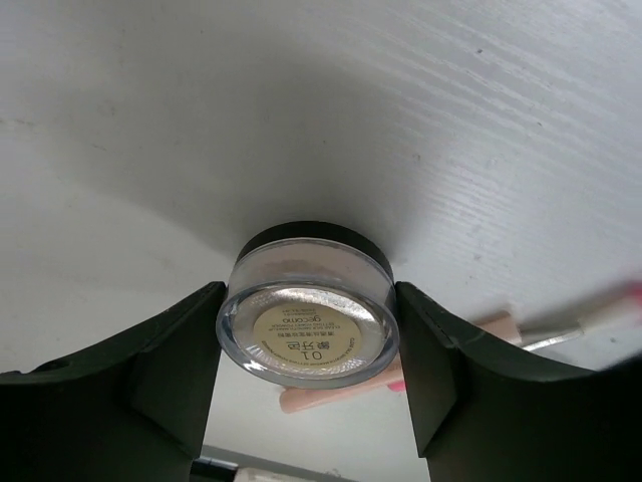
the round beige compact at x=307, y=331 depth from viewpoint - 0.130 m
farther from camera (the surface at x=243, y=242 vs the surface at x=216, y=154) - the surface at x=243, y=242
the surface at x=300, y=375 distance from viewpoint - 0.145 m
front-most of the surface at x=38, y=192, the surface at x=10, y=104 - the surface at x=10, y=104
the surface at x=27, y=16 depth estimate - 0.104 m
